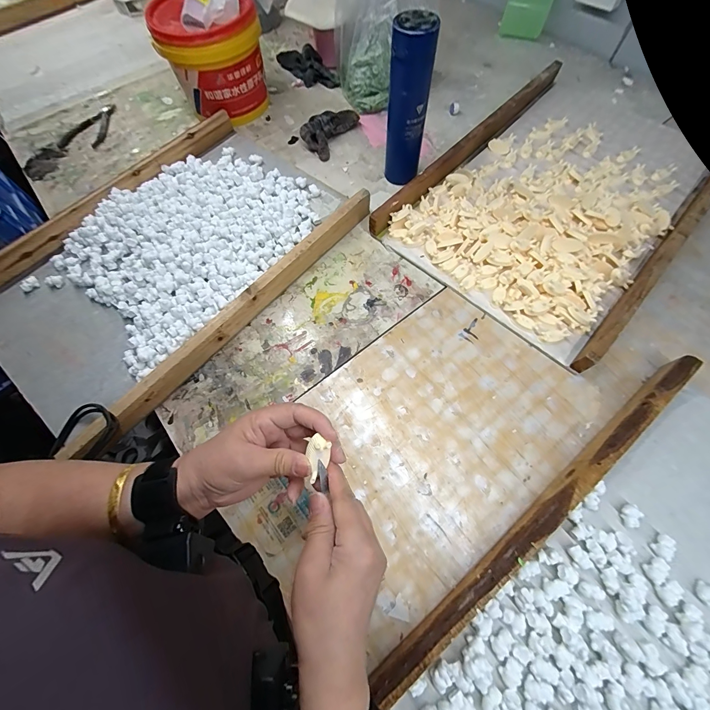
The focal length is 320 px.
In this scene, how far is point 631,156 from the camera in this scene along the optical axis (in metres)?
0.60

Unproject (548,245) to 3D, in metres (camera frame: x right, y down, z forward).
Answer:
(0.311, -0.177, 0.514)

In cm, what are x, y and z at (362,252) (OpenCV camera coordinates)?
(1.2, -18.0, 55.8)

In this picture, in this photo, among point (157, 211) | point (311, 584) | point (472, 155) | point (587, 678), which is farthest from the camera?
point (472, 155)

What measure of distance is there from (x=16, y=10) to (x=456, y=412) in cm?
147.2

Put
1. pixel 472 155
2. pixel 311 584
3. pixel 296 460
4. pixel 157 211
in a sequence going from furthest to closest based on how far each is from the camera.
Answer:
pixel 472 155 → pixel 157 211 → pixel 296 460 → pixel 311 584

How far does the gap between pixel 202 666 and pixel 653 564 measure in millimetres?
452

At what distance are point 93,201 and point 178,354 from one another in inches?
14.85

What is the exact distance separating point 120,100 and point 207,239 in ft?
1.74

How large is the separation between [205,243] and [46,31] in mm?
955

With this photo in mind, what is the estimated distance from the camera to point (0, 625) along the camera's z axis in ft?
0.46

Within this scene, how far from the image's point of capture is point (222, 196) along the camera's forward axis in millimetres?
579

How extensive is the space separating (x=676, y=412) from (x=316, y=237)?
0.56 m

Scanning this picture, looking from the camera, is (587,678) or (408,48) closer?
(587,678)

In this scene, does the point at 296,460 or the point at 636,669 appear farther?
the point at 636,669

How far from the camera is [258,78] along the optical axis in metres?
0.66

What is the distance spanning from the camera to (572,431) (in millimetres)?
423

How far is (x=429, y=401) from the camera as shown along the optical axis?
1.460ft

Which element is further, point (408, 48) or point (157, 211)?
point (157, 211)

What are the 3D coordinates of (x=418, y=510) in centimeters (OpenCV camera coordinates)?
(7.9, 19.2, 39.4)

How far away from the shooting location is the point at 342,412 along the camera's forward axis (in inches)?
17.47

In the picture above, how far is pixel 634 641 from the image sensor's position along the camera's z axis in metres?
0.32

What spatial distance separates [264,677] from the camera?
0.22 m
